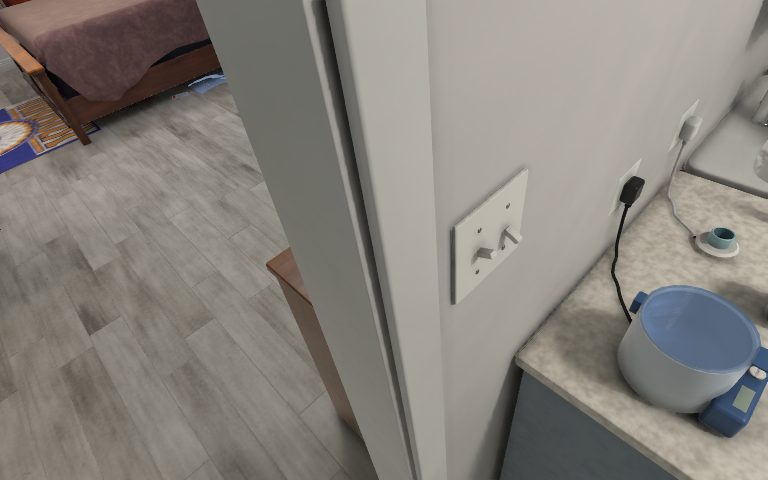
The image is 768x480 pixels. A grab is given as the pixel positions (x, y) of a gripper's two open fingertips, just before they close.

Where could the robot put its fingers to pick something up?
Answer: [[689, 240], [742, 257]]

